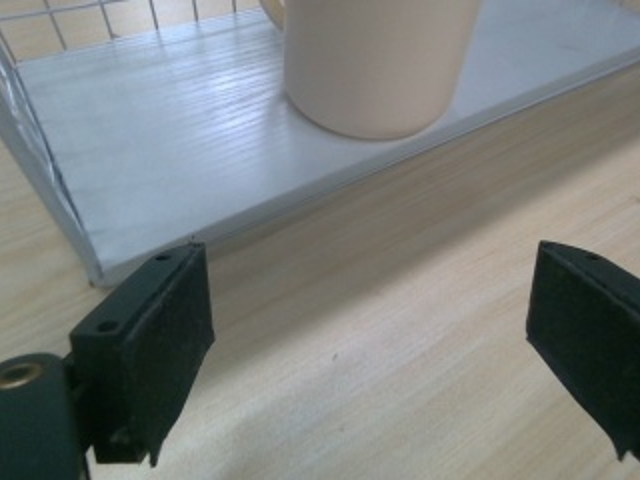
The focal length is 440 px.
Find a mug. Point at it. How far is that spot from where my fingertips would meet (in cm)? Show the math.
Where the fingertips would meet: pixel (363, 269), depth ≈ 11.4 cm
Mug: pixel (375, 51), depth ≈ 17.0 cm
Forward = object depth - fingertip depth = 17.0 - 11.4 = 5.6 cm
Right of the fingertips ≈ 0.9 cm
Down from the fingertips ≈ -8.2 cm
Straight-line distance = √(forward² + right² + down²) = √(5.6² + 0.9² + (-8.2)²) = 10.0 cm
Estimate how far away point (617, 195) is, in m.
0.22
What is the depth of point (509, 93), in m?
0.24
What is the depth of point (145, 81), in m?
0.22
